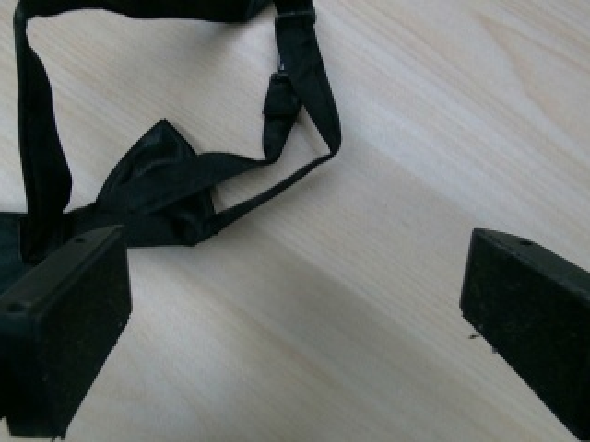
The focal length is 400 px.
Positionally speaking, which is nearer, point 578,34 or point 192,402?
point 192,402

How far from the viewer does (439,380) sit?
6.10 inches

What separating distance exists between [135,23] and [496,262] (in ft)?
0.511

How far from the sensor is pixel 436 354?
15.5 cm

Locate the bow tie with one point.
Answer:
[150,190]

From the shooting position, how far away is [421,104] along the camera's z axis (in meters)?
0.163

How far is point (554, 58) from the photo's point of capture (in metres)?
0.168

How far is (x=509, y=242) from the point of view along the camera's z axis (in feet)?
0.292

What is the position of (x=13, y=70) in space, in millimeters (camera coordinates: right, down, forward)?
(-115, -61, 153)

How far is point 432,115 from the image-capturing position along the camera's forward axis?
162 mm

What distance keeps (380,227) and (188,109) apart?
8.8cm

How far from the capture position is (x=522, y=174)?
0.535ft

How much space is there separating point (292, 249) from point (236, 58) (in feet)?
0.261

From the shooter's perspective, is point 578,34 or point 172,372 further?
point 578,34

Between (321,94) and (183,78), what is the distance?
55mm

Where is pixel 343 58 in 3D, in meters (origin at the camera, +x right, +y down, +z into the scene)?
(0.019, -0.065, 0.162)

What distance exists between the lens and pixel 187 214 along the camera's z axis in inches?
5.58
